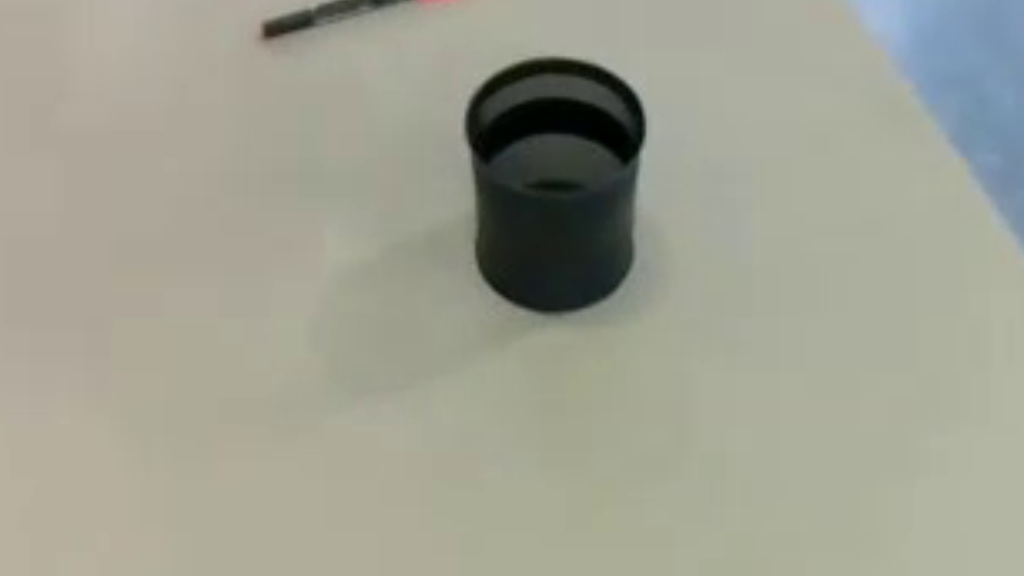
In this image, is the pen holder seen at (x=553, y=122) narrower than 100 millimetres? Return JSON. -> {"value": true}
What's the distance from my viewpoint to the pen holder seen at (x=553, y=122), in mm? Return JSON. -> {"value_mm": 568}
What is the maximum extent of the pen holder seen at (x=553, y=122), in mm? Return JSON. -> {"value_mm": 125}
